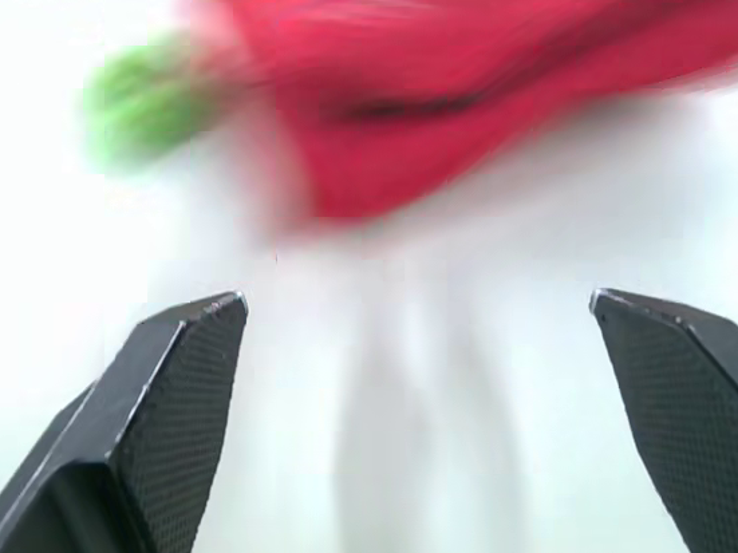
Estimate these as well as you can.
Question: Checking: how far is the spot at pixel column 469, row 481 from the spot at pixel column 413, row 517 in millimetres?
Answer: 17 mm

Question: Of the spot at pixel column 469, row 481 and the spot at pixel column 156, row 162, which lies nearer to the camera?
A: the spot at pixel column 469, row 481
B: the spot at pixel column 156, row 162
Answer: A

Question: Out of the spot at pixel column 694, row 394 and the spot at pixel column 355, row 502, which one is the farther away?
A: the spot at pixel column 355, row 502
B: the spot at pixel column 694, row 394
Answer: A

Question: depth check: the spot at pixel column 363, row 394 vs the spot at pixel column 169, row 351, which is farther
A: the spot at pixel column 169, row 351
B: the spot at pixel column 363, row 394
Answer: B

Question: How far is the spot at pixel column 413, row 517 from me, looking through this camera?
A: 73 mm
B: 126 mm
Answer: B

